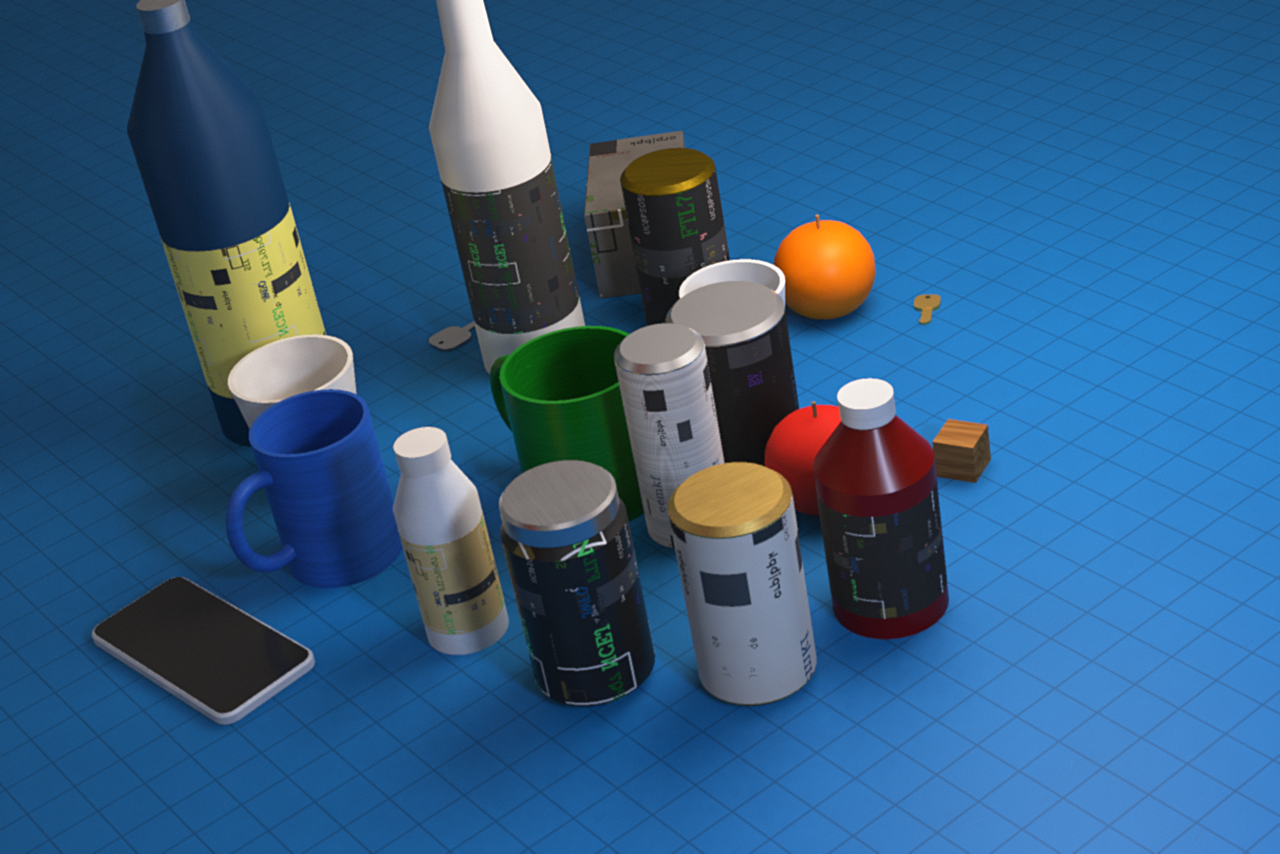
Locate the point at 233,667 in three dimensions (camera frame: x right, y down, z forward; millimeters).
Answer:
(-239, 142, 1263)

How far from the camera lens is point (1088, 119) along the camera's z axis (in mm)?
1697

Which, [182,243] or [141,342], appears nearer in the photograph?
[182,243]

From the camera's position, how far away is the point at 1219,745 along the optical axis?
1.089m

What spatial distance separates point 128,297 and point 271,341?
1.030 ft

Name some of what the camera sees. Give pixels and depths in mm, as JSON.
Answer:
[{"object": "can", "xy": [672, 223], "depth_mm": 1454}, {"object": "bottle", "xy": [446, 546], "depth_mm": 1210}]

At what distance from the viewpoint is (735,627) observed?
1138 millimetres

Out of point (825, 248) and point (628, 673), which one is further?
point (825, 248)

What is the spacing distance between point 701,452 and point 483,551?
0.142 m

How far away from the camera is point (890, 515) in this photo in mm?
1155

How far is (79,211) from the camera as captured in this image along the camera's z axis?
185.8 cm

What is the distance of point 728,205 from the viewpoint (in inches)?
65.84

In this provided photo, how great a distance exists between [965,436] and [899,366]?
0.453 feet

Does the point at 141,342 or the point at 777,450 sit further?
the point at 141,342

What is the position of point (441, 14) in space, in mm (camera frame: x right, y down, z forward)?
(-128, -265, 1380)

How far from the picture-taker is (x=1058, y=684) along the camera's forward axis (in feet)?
3.764

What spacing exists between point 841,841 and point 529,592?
214 mm

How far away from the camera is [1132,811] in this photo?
106.1 cm
